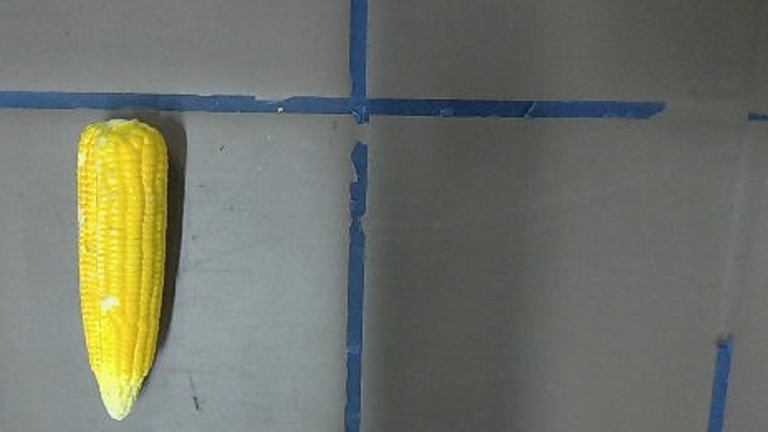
The distance from the camera to the corn is 42.3 cm.
Measured end to end, the corn is approximately 18.3 cm.
Edge to edge, the corn spans 4.6 cm.
